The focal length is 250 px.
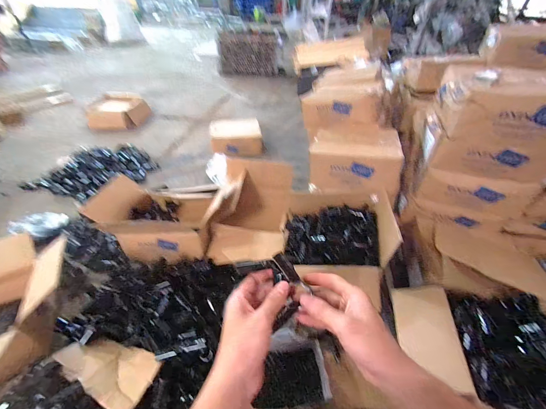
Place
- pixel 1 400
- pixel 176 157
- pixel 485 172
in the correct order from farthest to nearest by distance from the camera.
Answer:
pixel 176 157, pixel 485 172, pixel 1 400

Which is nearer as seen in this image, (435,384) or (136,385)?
(435,384)

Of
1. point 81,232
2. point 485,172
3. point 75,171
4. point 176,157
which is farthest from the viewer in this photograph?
point 176,157

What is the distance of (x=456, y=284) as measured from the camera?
2.384 feet

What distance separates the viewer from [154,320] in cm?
69.5

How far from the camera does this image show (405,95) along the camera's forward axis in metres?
1.506

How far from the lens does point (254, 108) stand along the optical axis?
2343mm

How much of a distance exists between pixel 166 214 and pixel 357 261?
79.8 cm

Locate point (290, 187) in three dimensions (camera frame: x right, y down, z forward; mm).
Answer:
(83, -80, 1215)

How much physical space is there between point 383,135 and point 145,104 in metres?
1.919

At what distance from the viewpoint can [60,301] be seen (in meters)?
0.863

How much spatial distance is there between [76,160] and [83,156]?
0.053 m

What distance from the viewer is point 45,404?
0.527m

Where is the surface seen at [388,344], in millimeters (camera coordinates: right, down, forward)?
(129, 157, 284)

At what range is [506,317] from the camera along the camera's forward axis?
2.069 feet

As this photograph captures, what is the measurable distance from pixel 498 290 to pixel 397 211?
428 mm

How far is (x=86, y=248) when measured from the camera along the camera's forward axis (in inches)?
40.18

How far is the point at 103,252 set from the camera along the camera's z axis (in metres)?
1.022

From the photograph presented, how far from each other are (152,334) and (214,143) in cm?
123.7

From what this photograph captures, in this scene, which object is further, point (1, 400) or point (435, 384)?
point (1, 400)

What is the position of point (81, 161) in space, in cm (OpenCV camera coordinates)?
(-112.5, -25.1, 148.5)

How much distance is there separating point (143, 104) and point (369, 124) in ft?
6.103
